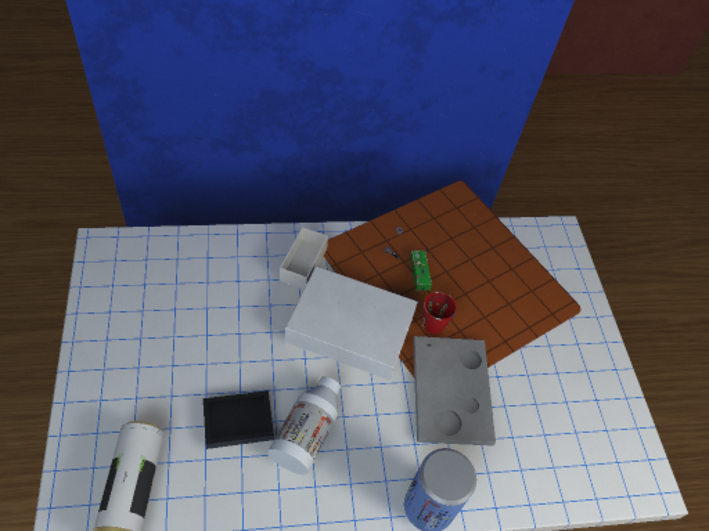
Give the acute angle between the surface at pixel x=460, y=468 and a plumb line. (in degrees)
89
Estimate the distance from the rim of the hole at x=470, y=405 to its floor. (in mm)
5
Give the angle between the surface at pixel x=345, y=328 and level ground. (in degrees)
0
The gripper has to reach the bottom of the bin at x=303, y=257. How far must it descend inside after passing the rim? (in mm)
30
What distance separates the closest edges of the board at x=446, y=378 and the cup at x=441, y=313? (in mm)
10
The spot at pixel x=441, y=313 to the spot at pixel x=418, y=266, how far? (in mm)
85
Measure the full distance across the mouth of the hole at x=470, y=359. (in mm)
33
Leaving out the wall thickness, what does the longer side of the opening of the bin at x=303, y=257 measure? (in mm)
83
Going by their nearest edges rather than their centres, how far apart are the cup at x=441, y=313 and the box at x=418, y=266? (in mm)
39
